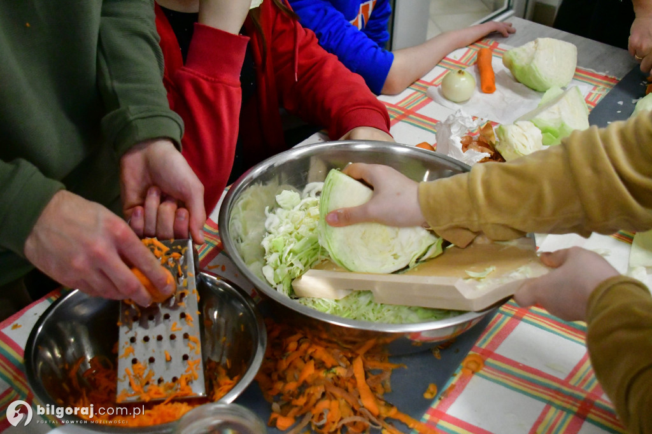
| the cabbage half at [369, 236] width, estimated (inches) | 5.8 |
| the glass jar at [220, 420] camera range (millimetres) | 644 |
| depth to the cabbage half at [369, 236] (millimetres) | 856 |
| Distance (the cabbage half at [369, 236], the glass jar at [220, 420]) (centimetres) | 31.5 |
